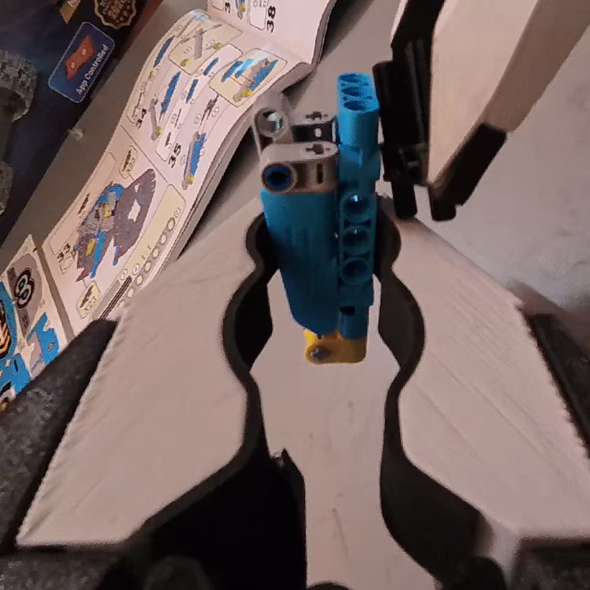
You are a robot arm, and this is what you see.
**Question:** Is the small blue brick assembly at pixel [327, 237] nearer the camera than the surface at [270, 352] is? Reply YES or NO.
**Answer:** YES.

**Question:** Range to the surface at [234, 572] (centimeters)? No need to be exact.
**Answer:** Approximately 19 cm.

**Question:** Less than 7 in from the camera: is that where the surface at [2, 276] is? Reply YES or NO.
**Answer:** NO.

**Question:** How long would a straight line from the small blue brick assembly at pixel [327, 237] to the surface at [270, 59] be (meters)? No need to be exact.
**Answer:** Approximately 0.18 m.

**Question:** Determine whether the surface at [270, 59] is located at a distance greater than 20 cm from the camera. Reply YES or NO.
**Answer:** YES.

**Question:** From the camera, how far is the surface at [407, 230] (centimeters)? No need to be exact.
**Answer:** Approximately 12 cm.

